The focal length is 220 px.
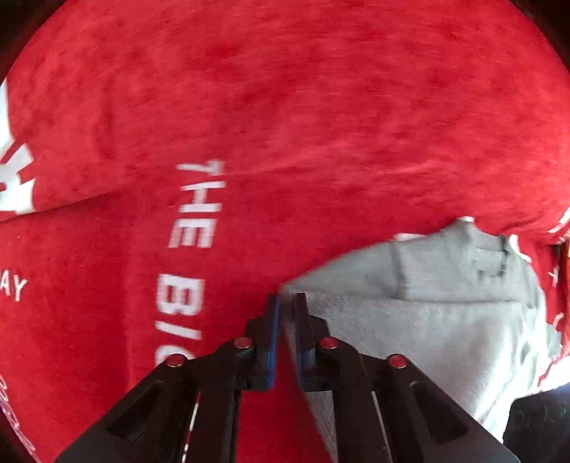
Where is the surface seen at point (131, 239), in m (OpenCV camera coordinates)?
(-0.131, -0.002, 0.153)

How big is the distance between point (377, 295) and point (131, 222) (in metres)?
0.201

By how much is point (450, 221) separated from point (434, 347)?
0.115 meters

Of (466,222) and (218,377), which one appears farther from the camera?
(466,222)

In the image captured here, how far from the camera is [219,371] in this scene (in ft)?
0.209

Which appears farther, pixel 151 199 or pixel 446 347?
pixel 151 199

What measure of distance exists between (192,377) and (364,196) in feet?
0.535

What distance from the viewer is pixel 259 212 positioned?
161 mm

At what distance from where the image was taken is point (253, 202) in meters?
0.163

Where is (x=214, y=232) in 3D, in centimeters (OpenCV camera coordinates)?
(-5.3, -0.8, 15.5)

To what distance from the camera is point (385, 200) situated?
0.536ft

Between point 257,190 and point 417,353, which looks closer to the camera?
point 417,353

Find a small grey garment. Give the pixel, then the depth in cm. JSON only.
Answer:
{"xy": [445, 313], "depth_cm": 12.1}

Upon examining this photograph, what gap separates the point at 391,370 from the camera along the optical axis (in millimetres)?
62

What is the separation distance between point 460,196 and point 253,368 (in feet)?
0.691

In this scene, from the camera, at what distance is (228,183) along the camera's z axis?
166 millimetres

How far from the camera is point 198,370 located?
6.9cm

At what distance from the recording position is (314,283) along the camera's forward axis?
5.36 inches
